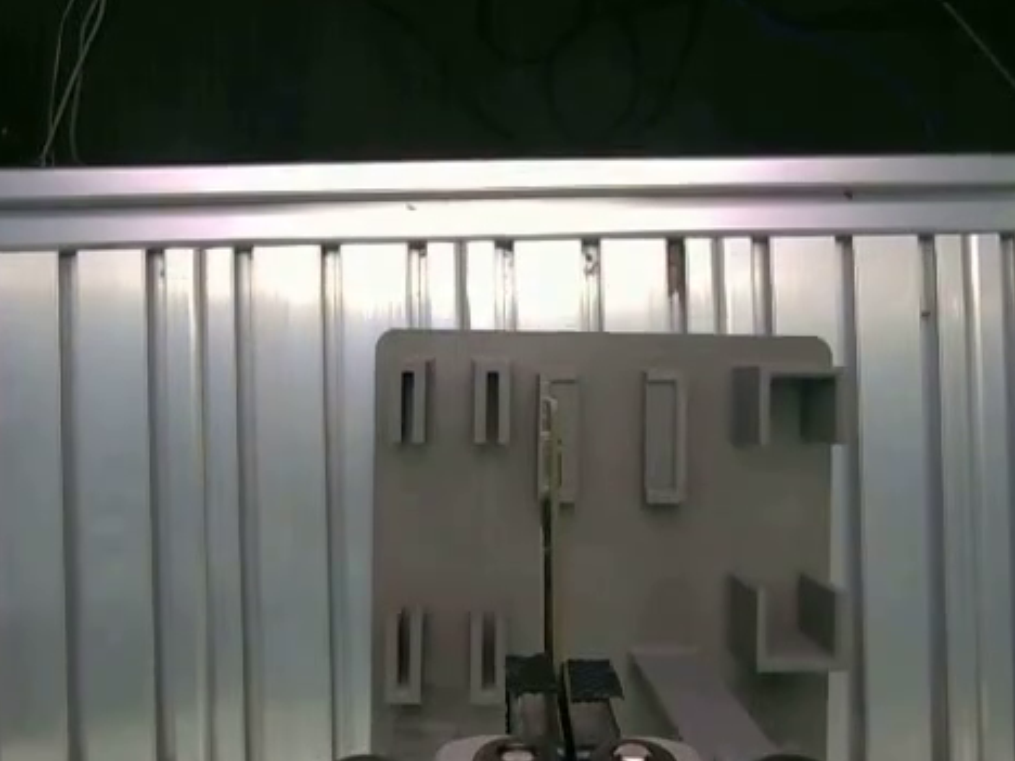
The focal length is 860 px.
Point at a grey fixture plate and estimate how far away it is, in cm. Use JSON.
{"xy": [695, 434], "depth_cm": 38.8}
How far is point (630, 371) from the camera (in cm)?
38.7
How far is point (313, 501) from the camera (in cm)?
39.1
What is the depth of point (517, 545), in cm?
38.5
